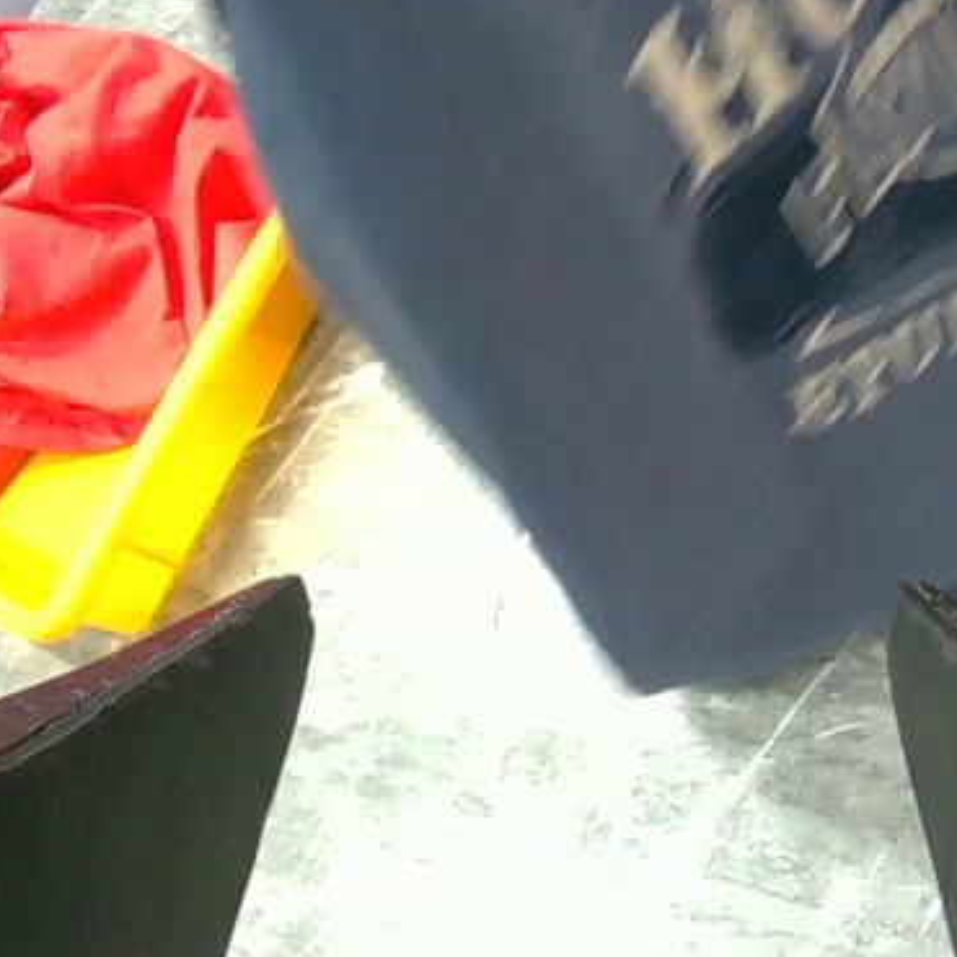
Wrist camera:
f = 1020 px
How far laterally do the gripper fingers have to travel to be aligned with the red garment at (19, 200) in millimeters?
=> 280 millimeters to the left
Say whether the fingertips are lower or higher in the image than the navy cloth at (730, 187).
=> Lower
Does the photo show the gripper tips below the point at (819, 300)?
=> Yes
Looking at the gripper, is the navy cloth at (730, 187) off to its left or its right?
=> Right
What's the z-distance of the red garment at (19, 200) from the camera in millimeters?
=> Approx. 468 millimeters
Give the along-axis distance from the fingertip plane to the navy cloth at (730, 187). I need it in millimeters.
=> Approx. 105 millimeters
